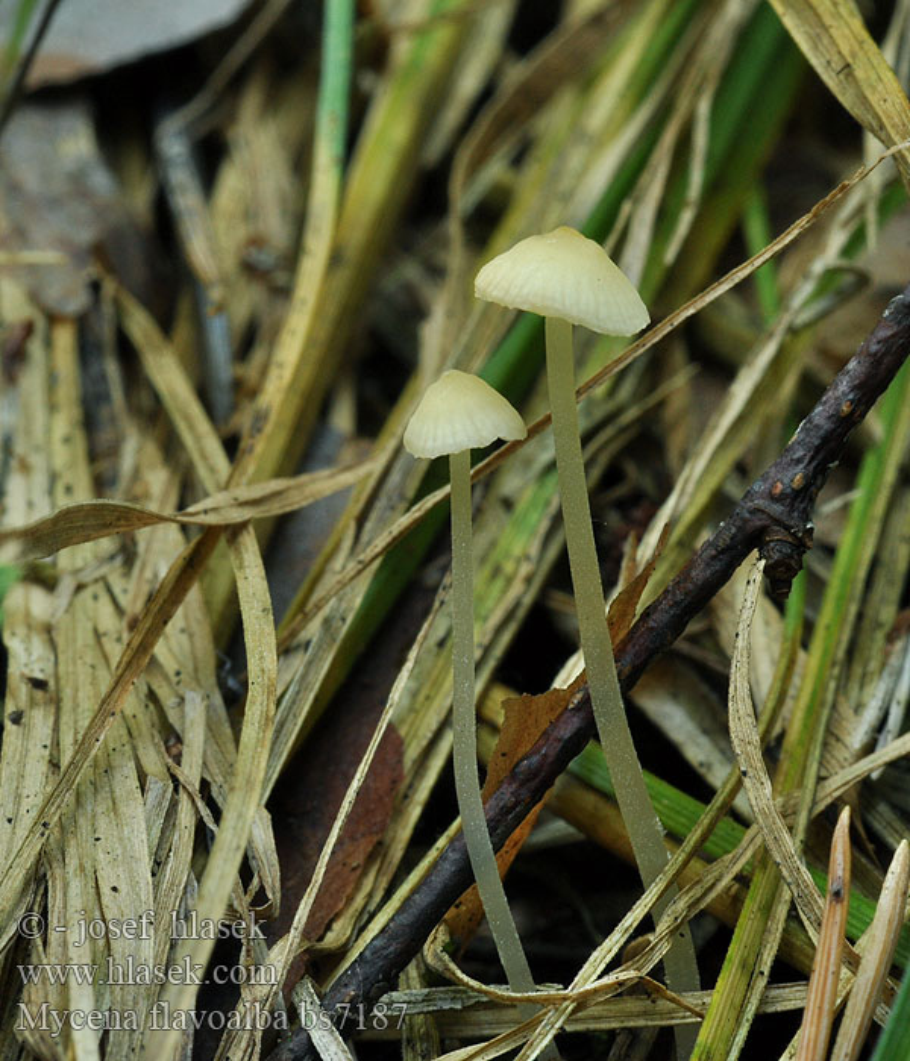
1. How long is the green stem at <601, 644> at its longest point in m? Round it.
~0.04m
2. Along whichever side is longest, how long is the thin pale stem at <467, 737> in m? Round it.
~0.03m
